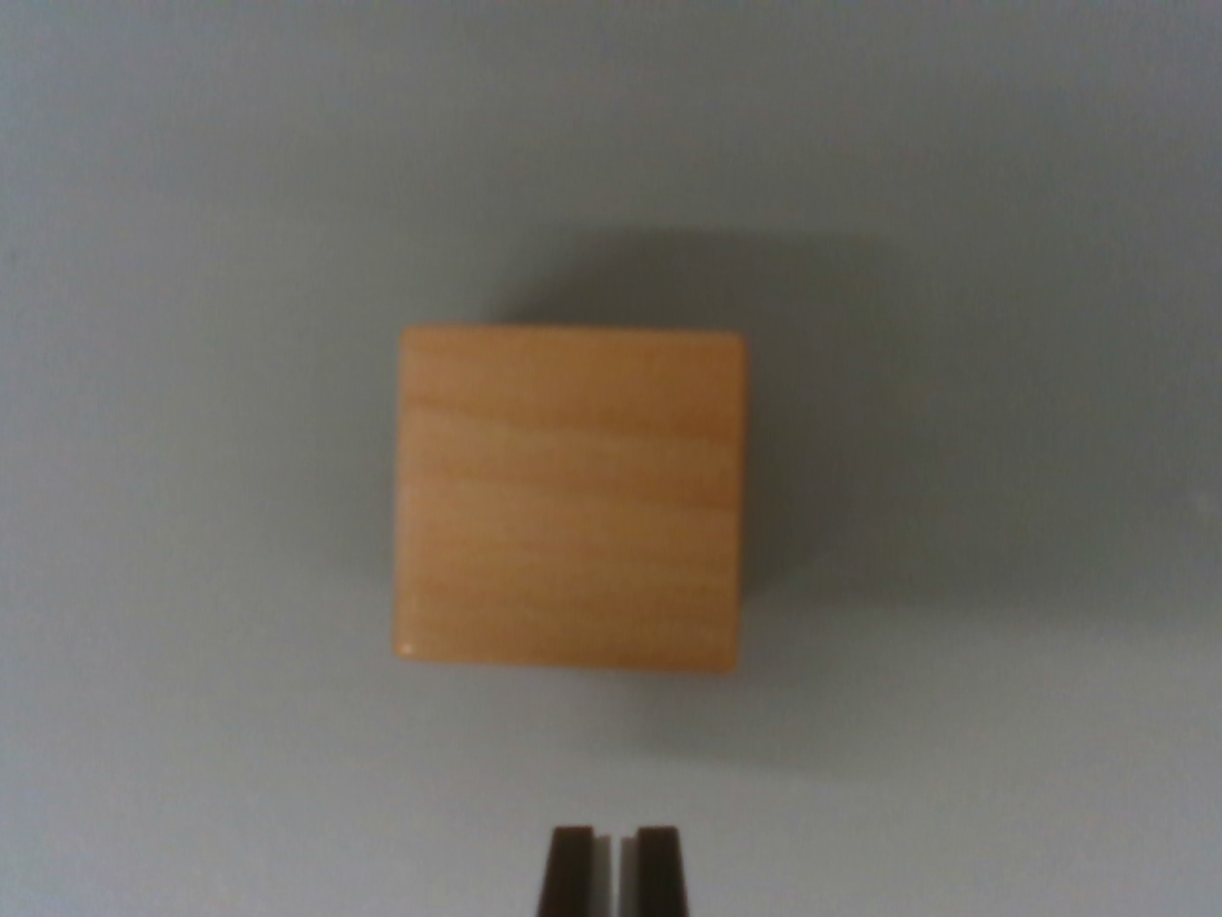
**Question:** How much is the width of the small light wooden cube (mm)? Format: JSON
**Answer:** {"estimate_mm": 44}

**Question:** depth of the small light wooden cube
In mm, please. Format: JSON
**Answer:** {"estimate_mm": 148}

